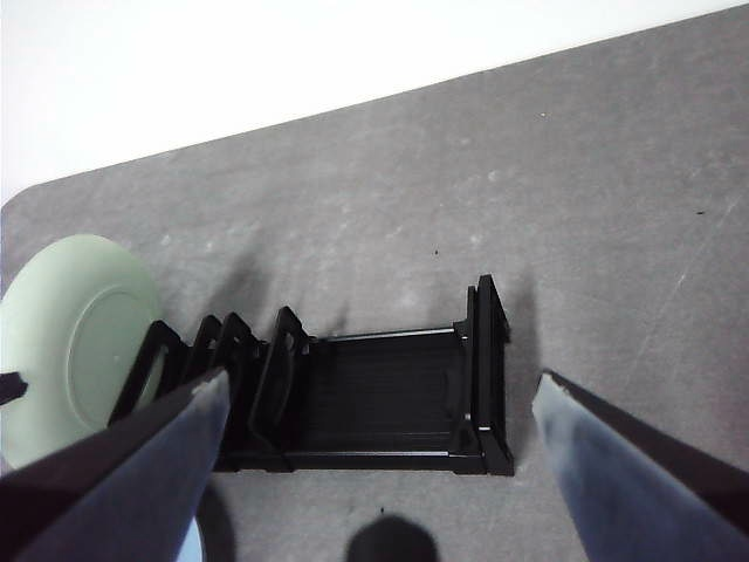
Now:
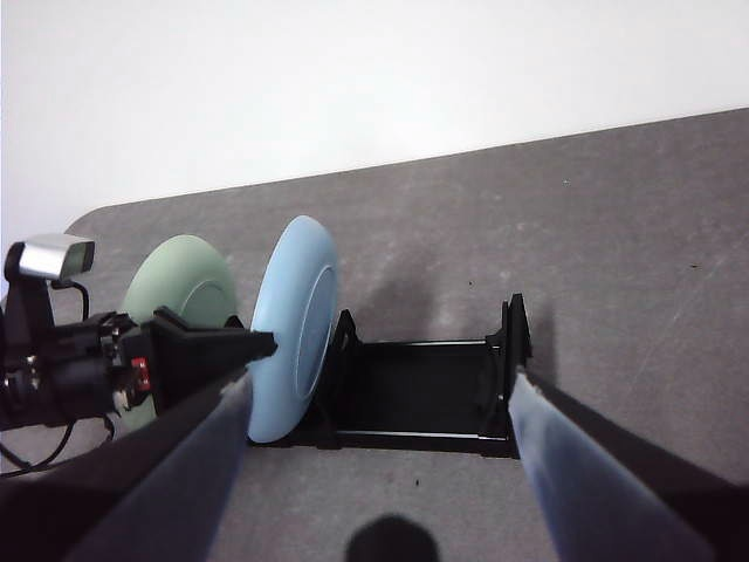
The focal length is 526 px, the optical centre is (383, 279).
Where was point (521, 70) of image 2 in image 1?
out of view
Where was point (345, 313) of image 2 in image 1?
[284, 309]
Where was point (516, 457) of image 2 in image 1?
[496, 472]
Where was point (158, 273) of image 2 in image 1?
[30, 297]
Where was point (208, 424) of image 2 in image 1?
on the gripper
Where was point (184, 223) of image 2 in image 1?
[117, 198]
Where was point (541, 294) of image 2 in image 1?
[519, 261]
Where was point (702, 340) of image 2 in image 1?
[714, 309]
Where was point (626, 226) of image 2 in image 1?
[617, 166]
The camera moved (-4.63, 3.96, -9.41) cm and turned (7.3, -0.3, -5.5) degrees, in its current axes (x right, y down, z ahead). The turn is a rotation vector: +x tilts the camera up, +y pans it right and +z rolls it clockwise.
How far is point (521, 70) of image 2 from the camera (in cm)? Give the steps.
In image 1: out of view, so can't triangulate
Depth by eye ≈ 72.6 cm
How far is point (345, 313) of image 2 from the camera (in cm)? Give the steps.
In image 1: (284, 309)
Lens distortion: small
With the camera's turn undone = (284, 309) rotated by (-7.3, 0.3, 5.5) degrees = (280, 367)
Parallax in x = 280 - 345 = -65 px
Pixels from centre = 280 - 383 = -103 px
Depth = (focal length * move right - pixels from centre * move ahead) / parallax = (526 * (-4.63) - (-103) * (-9.41)) / (-65) = (-2435.38 - 969.23) / (-65) = -3404.61 / (-65) = 52.4 cm
